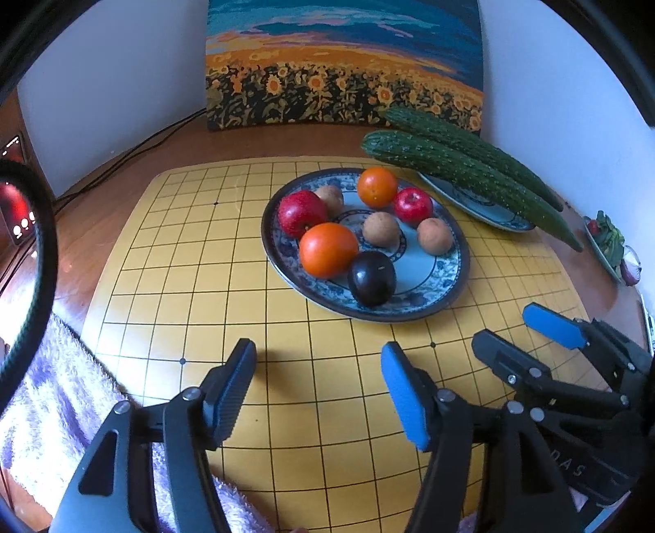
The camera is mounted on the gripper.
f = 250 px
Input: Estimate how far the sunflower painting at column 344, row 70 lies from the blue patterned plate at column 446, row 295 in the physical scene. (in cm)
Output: ~35.6 centimetres
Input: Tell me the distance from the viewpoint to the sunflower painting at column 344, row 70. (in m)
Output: ~0.280 metres
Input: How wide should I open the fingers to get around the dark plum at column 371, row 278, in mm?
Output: ~24 millimetres
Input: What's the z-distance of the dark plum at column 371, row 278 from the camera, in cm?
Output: ~12.0 centimetres
